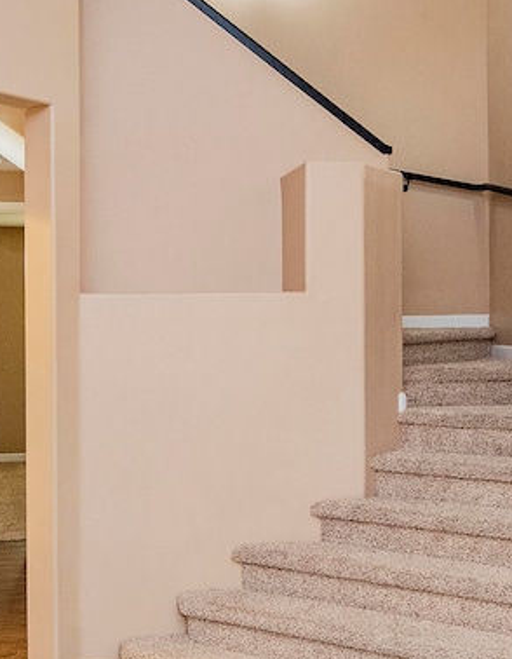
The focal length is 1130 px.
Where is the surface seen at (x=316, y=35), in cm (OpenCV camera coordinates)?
(37, -180, 680)

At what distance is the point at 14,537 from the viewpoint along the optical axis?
8013 millimetres

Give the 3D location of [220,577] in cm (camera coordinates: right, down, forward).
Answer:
(-15, 101, 482)

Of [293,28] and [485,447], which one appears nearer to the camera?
[485,447]

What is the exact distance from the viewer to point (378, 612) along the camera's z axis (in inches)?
172

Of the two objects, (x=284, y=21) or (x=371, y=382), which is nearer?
(x=371, y=382)

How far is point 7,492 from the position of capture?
404 inches

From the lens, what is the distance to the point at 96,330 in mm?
4684

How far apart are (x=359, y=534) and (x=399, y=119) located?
122 inches

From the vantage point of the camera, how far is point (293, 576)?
464 centimetres

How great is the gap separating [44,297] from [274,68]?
1.72 meters

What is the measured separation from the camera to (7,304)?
12.5 meters

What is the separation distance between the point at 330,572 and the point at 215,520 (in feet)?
1.81

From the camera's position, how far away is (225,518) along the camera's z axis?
4.79 m

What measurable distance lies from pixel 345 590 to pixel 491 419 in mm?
998

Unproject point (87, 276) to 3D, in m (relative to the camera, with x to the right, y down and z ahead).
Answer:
(-0.78, -0.25, 5.21)

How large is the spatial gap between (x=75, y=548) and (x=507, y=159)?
3535mm

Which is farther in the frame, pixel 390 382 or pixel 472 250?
pixel 472 250

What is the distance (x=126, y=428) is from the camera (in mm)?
4729

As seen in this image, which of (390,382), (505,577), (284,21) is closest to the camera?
(505,577)

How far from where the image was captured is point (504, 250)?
6751mm

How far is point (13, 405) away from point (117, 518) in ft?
26.8

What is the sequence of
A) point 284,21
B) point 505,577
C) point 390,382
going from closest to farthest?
1. point 505,577
2. point 390,382
3. point 284,21
